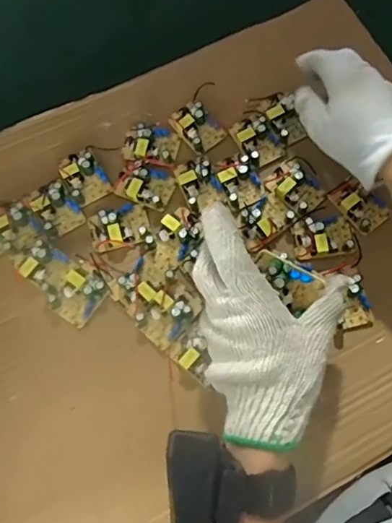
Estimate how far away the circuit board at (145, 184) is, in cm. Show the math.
Edges: (120, 174), (173, 193)
Physical size ~ 5.2 cm
Apparent size = sqrt((173 - 120)**2 + (193 - 174)**2) = 56 px
Focal length ~ 500 px
Distance from the camera = focal length * physical size / apparent size = 500 * 5.2 / 56 = 46.4 cm
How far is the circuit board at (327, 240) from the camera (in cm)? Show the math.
Edges: (291, 235), (355, 235)
Physical size ~ 5.6 cm
Apparent size = 355 - 291 = 64 px
Distance from the camera = focal length * physical size / apparent size = 500 * 5.6 / 64 = 43.8 cm
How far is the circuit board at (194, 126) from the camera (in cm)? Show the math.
Edges: (181, 107), (213, 147)
Physical size ~ 4.8 cm
Apparent size = sqrt((213 - 181)**2 + (147 - 107)**2) = 51 px
Distance from the camera = focal length * physical size / apparent size = 500 * 4.8 / 51 = 47.1 cm
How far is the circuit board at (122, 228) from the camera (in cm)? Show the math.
Edges: (91, 233), (149, 219)
Physical size ~ 5.2 cm
Apparent size = sqrt((149 - 91)**2 + (233 - 219)**2) = 60 px
Distance from the camera = focal length * physical size / apparent size = 500 * 5.2 / 60 = 43.3 cm
